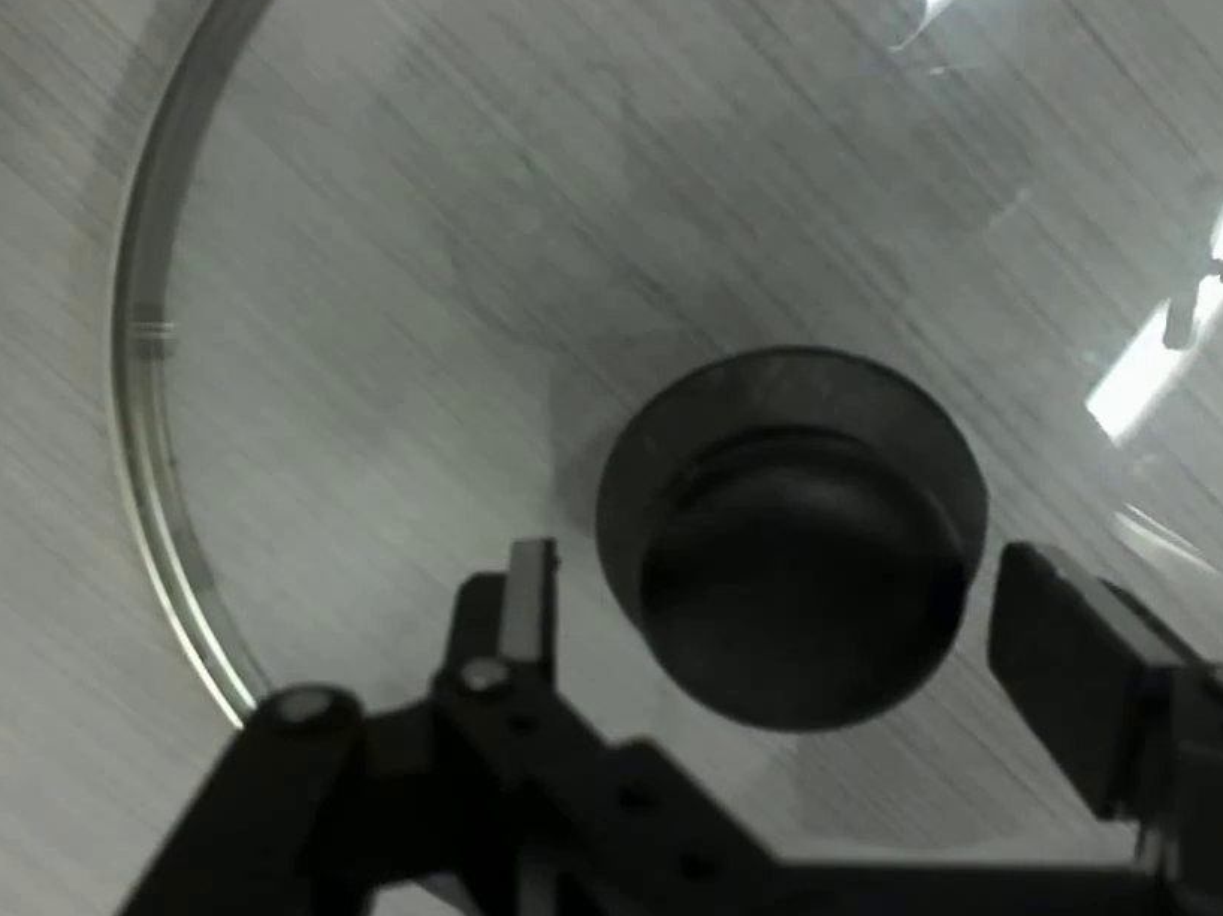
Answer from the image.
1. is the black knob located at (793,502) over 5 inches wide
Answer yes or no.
no
